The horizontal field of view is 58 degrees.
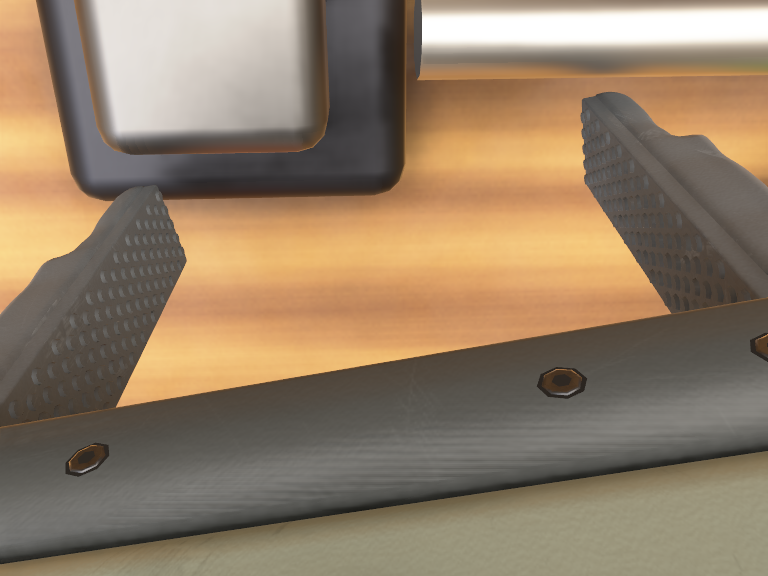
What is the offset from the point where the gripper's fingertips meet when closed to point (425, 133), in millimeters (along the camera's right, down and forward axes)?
(17, -23, 42)

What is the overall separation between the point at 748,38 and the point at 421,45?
7.5cm

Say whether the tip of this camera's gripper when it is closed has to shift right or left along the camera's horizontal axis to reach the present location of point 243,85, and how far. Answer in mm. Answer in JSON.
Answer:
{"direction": "left", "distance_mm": 29}

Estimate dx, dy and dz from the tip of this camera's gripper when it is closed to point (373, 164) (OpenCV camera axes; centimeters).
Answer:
(0.0, -0.8, 1.7)

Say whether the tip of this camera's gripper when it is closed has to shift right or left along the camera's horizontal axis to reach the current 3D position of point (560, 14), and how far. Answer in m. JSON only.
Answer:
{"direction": "right", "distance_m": 0.042}

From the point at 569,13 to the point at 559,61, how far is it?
0.41 inches

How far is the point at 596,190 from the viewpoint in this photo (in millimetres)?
172

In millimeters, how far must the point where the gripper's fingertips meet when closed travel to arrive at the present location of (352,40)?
39

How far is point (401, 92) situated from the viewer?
7.75 inches

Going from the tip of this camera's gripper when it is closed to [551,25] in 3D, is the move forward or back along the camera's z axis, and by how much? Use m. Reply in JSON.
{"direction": "back", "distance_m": 0.030}

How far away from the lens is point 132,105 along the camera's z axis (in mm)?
159

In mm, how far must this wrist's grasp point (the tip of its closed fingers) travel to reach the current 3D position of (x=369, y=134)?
21

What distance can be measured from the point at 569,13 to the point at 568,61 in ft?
0.035

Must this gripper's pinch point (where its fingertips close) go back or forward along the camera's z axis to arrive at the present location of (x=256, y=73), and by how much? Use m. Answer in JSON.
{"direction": "back", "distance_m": 0.026}

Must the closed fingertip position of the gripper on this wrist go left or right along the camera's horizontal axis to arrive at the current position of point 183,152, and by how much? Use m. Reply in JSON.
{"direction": "left", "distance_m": 0.046}

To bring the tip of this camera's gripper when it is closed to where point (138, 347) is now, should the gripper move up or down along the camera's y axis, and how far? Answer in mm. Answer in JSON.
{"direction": "down", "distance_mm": 41}

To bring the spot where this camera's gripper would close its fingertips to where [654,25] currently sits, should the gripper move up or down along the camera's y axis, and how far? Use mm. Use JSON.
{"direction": "up", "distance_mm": 31}

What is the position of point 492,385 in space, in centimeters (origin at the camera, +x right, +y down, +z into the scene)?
(1.1, 1.0, 7.1)

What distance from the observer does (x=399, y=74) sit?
0.194m

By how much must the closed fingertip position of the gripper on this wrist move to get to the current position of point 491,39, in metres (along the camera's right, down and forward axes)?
(0.027, -0.028, -0.029)
